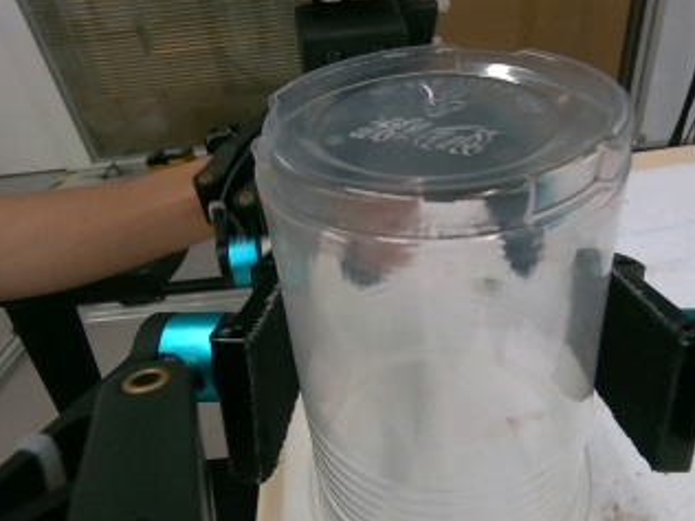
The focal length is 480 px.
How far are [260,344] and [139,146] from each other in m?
2.50

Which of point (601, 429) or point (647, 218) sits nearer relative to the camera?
point (601, 429)

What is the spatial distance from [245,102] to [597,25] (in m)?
1.50

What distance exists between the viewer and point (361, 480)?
0.284 ft

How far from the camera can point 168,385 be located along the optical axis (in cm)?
6.4

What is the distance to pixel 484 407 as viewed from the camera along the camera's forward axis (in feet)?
0.24

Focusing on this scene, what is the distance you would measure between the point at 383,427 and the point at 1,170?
285.2 cm

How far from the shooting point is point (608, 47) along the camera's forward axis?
173.7 cm

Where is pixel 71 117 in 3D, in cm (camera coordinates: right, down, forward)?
(-122.3, -63.9, 224.4)

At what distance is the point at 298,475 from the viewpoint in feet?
0.93

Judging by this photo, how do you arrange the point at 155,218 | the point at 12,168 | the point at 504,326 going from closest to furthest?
the point at 504,326, the point at 155,218, the point at 12,168

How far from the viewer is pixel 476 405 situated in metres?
0.07

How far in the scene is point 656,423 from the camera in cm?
7.1

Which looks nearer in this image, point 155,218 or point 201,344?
point 201,344

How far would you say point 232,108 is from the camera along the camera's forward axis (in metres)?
2.25

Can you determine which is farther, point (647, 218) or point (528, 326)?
point (647, 218)

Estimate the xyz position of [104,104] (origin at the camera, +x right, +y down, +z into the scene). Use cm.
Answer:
(-107.2, -69.5, 222.3)

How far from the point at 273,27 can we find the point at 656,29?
4.948 ft

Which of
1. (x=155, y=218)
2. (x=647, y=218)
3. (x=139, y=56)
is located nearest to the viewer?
(x=155, y=218)

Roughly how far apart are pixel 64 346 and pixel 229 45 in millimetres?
1924

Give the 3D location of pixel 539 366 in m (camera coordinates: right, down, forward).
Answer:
(0.030, 0.016, 0.071)

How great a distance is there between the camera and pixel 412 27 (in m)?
0.19

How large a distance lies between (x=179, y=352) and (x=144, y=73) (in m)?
2.40
